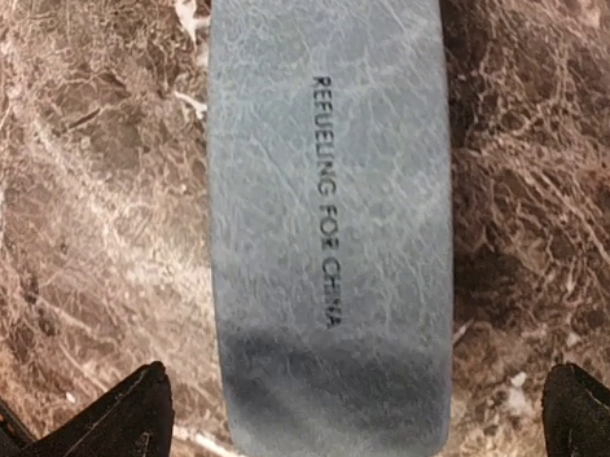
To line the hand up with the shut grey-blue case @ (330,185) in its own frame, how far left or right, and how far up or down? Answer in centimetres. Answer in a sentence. Shift 0.7 centimetres to the left and 3.5 centimetres up.
